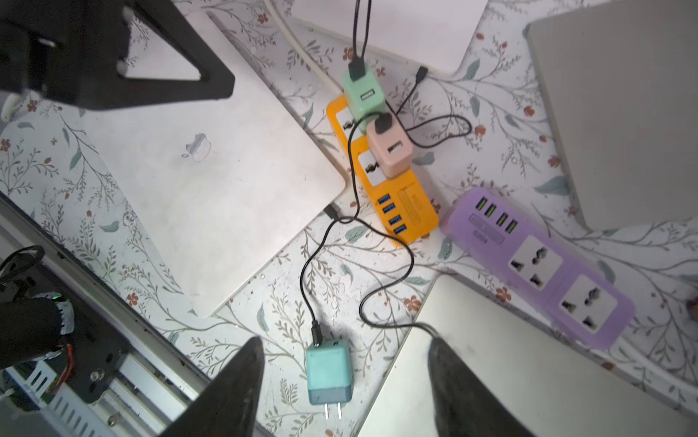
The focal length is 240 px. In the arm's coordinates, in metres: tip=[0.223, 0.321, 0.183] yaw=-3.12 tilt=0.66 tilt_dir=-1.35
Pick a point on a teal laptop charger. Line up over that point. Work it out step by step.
Teal laptop charger: at (329, 373)
Spot straight below the gripper: (371, 297)
Gap right in the image ≈ -0.039 m
Gap up in the image ≈ -0.064 m
Image right, in the arm's axes = (cos(yaw), sin(yaw)) = (cos(-3.12), sin(-3.12)) = (-1.000, -0.022)
Image up, in the arm's axes = (-sin(yaw), cos(yaw)) = (0.022, -1.000)
Move = gap right × image right + gap up × image up = -0.039 × (-1.000, -0.022) + (-0.064) × (0.022, -1.000) = (0.038, 0.065) m
New position = tip + move = (0.223, 0.321) + (0.038, 0.065) = (0.261, 0.386) m
Length of the move = √(0.038² + 0.065²) = 0.075 m
Lined up already (within 0.02 m)? 0.075 ≥ 0.02, so no
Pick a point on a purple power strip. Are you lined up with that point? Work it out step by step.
Purple power strip: at (536, 258)
Spot straight below the gripper: (371, 297)
Gap right in the image ≈ 0.149 m
Gap up in the image ≈ 0.037 m
Image right, in the arm's axes = (cos(yaw), sin(yaw)) = (cos(-3.12), sin(-3.12)) = (-1.000, -0.022)
Image up, in the arm's axes = (-sin(yaw), cos(yaw)) = (0.022, -1.000)
Move = gap right × image right + gap up × image up = 0.149 × (-1.000, -0.022) + 0.037 × (0.022, -1.000) = (-0.148, -0.040) m
New position = tip + move = (0.223, 0.321) + (-0.148, -0.040) = (0.075, 0.281) m
Length of the move = √((-0.148)² + (-0.040)²) = 0.153 m
Lined up (within 0.02 m)? 0.153 ≥ 0.02, so no
